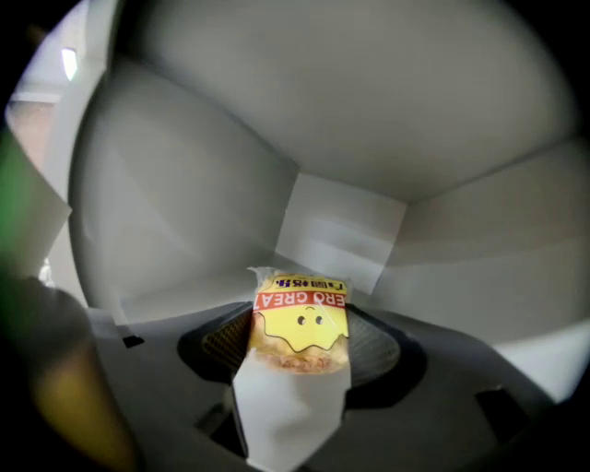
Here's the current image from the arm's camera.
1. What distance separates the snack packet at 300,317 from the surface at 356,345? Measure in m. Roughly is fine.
0.04 metres
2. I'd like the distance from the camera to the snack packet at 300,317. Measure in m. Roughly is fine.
0.08 metres
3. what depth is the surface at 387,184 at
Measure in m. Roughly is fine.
0.21 metres
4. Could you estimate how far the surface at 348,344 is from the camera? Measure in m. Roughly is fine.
0.08 metres
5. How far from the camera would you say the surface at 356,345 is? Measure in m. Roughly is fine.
0.07 metres
